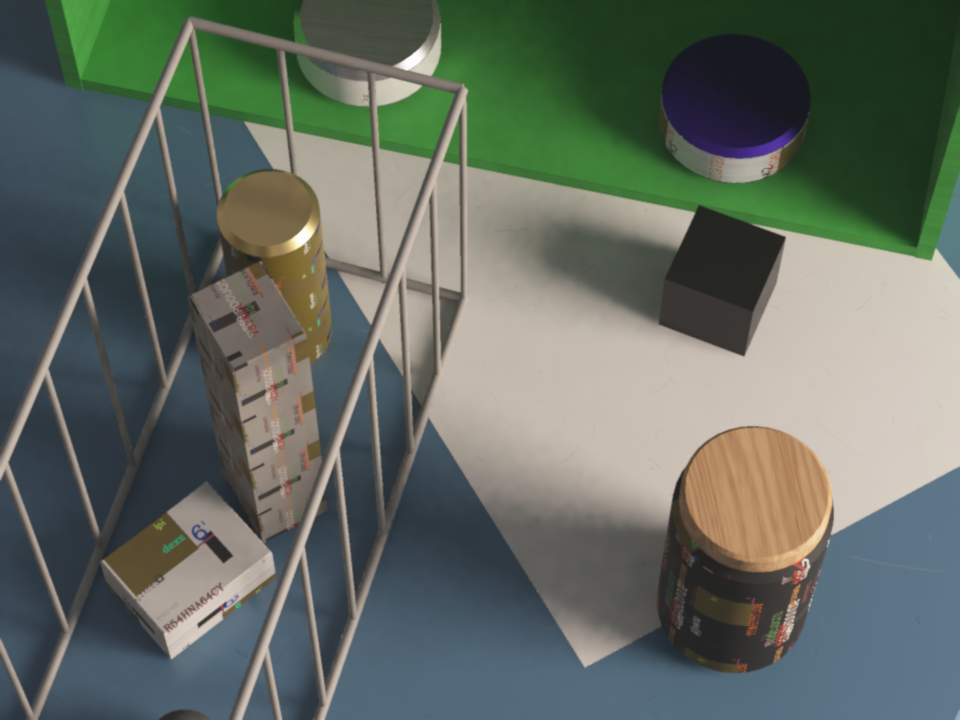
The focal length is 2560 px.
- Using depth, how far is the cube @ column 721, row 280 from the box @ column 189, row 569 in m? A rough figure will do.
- 0.3 m
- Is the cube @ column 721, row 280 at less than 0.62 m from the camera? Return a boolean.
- False
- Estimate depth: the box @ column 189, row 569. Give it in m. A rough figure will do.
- 1.3 m
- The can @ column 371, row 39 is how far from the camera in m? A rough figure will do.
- 1.5 m
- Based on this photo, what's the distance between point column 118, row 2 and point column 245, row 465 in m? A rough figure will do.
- 0.4 m
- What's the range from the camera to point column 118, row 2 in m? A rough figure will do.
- 1.5 m
